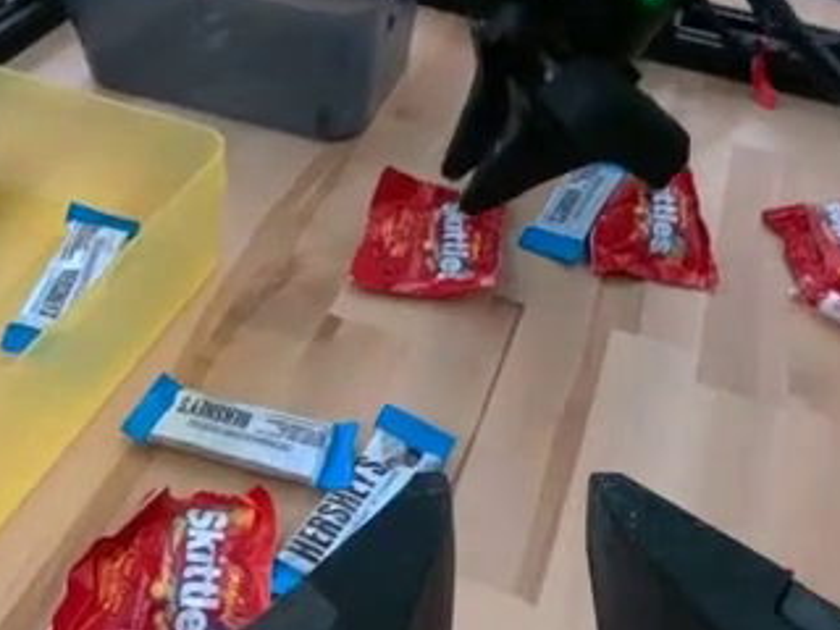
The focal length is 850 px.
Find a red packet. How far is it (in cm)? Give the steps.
Location: (158, 586)
Edges: (64, 589), (274, 583)
Span in pixels = sqrt((274 - 64)^2 + (589 - 583)^2) = 210 px
Real span ≈ 7.1 cm
Depth = focal length * real span / span in pixels = 850 * 7.1 / 210 = 28.7 cm
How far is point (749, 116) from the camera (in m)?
0.567
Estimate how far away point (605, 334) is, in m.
0.415
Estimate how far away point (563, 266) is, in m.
0.446
